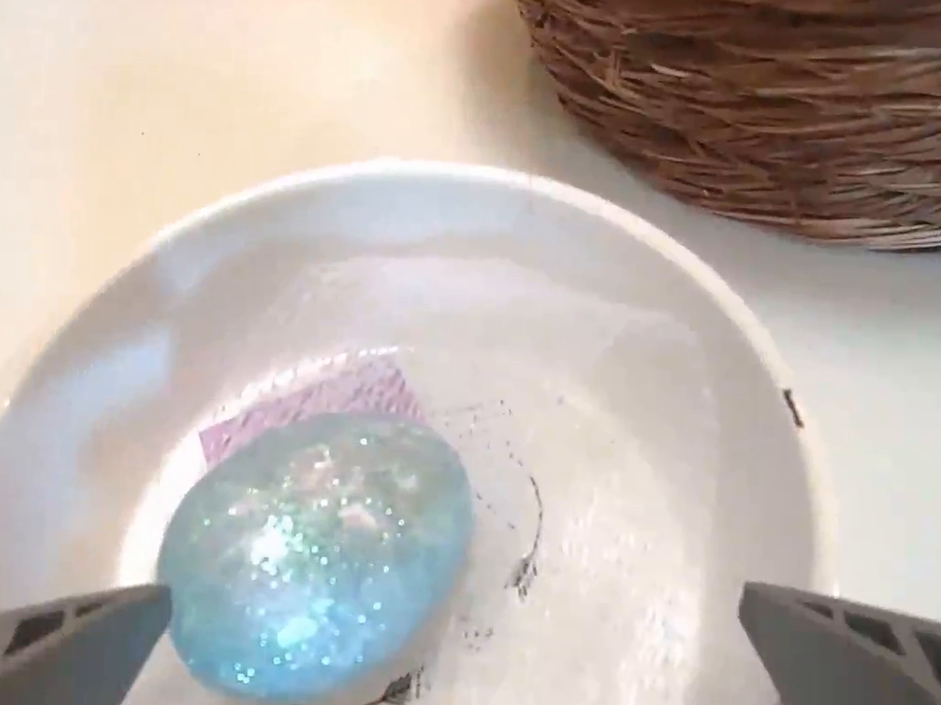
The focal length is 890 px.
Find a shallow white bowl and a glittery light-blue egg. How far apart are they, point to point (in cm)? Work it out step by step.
Shallow white bowl: at (627, 447), depth ≈ 17.4 cm
Glittery light-blue egg: at (316, 568), depth ≈ 12.5 cm
Difference across the image ≈ 5.5 cm
Depth difference = 17.4 - 12.5 = 4.9 cm
Distance = √(difference across the image² + depth difference²) = √(5.5² + 4.9²) = 7.4 cm
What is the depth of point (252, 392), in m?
0.187
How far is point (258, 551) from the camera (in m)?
0.126
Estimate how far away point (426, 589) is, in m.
0.131
